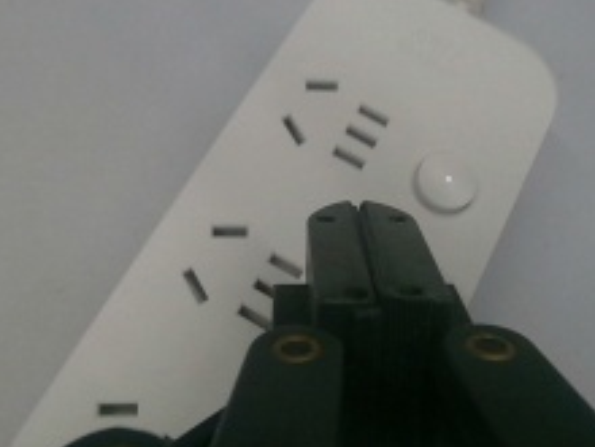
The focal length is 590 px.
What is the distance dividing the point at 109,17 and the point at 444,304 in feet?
0.473

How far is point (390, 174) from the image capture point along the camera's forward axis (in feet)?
0.441

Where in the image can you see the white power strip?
(301, 242)

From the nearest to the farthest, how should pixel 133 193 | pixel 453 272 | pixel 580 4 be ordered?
pixel 453 272, pixel 133 193, pixel 580 4

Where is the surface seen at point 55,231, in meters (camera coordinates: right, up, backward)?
(-0.064, -0.002, -0.155)

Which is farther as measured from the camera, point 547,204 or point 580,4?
point 580,4

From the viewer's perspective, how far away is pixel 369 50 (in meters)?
0.144

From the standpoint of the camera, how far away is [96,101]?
16.7 cm

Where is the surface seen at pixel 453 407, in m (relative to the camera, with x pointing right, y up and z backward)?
(0.018, -0.021, -0.068)

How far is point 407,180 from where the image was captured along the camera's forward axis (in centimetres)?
13.5

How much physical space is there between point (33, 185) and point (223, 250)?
66 millimetres

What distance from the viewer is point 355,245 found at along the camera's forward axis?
0.291ft

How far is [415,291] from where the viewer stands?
0.078 m

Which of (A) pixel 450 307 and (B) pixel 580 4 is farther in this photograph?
(B) pixel 580 4

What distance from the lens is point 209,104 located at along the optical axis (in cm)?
17.0

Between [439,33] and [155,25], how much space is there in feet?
0.277

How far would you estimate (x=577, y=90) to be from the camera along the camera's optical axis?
0.603 feet

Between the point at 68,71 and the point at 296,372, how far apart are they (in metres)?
0.135
